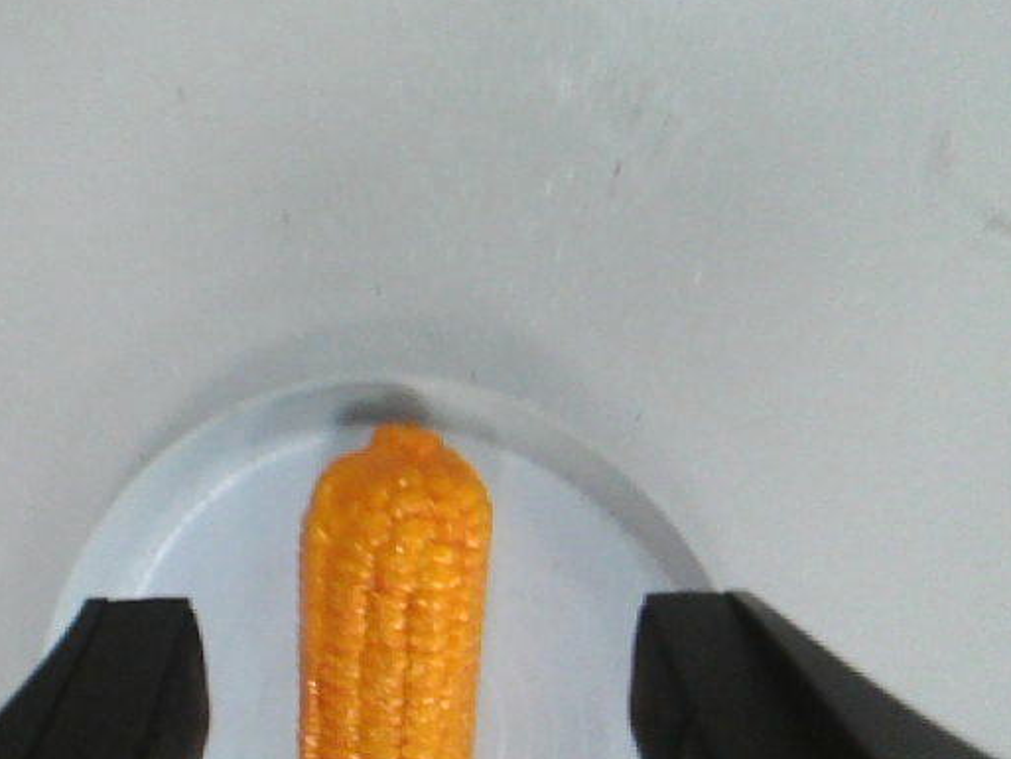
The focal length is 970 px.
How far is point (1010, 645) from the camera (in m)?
0.245
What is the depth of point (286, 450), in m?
0.265
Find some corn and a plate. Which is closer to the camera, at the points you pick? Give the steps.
Corn: at (395, 547), depth ≈ 21.6 cm
Plate: at (202, 529), depth ≈ 26.4 cm
Comparison: 21.6 < 26.4
Closer to the camera: corn
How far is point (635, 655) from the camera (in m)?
0.113
